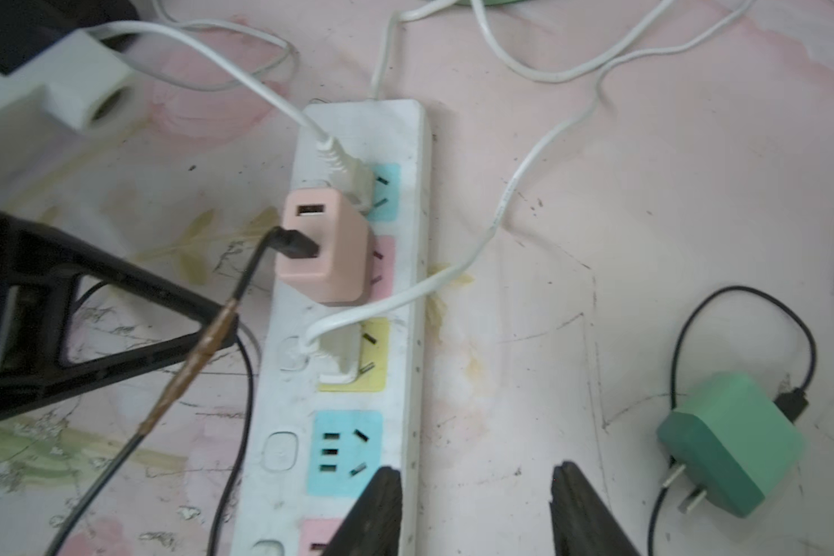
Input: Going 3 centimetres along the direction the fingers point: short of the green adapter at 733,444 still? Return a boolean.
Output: True
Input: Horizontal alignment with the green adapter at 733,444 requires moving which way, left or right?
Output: Right.
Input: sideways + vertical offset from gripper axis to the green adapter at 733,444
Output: Right 11.3 centimetres / down 4.9 centimetres.
